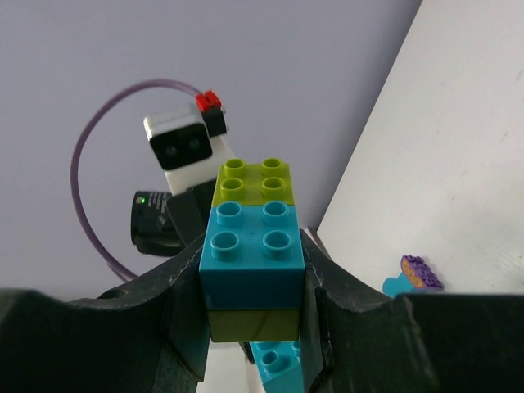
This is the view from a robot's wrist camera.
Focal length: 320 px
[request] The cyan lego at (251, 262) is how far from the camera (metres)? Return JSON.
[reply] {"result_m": 0.098}
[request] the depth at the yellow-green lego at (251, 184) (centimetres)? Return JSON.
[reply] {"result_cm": 13.3}
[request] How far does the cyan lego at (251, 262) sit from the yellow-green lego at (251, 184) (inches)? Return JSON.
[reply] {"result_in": 1.7}
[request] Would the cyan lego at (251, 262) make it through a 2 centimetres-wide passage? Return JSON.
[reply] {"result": false}
